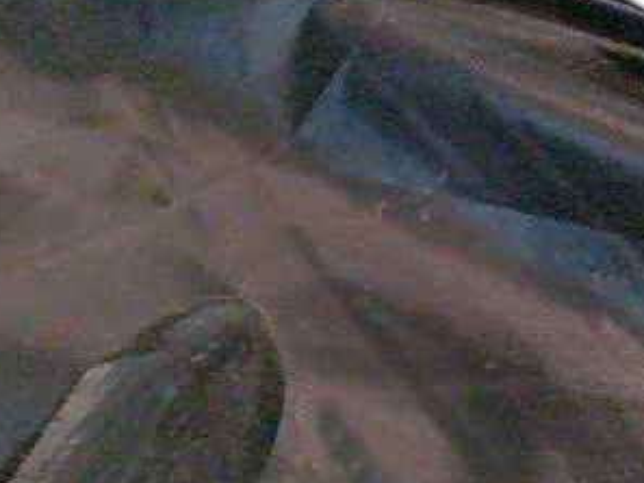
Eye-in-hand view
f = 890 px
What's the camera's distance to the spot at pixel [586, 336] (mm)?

187 millimeters

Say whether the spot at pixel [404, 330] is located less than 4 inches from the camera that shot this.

no

